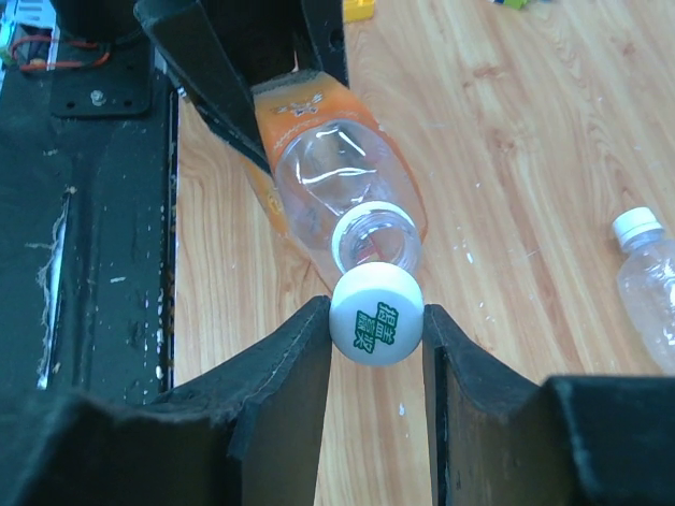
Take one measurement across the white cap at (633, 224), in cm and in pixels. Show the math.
Actual size ≈ 2.9 cm
Edges: (615, 232), (653, 216)
Apparent size = sqrt((653 - 615)^2 + (232 - 216)^2) = 41 px
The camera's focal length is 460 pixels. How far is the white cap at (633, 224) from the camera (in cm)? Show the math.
Depth = focal length * actual size / apparent size = 460 * 2.9 / 41 = 32.5 cm
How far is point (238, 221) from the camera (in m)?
0.34
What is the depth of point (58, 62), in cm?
36.9
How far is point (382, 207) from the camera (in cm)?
16.0
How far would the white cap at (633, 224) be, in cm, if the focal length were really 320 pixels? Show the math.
Depth = focal length * actual size / apparent size = 320 * 2.9 / 41 = 22.6 cm
